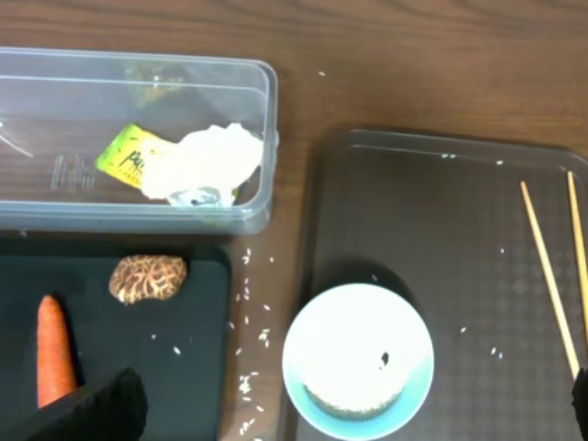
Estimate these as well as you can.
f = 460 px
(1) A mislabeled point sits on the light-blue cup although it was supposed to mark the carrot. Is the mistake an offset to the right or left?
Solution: right
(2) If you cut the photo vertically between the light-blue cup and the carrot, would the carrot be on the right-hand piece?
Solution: no
